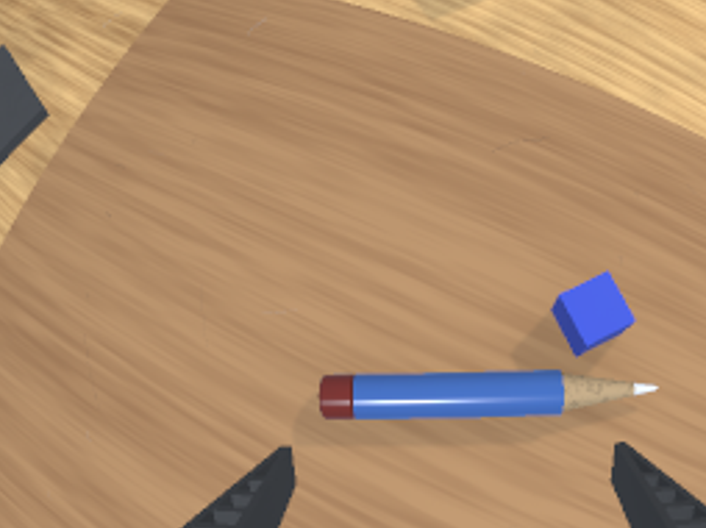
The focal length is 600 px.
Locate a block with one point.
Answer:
(593,312)

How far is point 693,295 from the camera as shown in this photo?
235mm

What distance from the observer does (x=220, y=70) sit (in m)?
0.322

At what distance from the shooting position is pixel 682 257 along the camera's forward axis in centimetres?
24.2

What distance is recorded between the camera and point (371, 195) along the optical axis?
0.278 metres

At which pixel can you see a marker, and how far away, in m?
(465, 393), 0.222 m

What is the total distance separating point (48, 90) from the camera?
0.349 metres

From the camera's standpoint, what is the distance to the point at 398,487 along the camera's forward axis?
0.761 ft
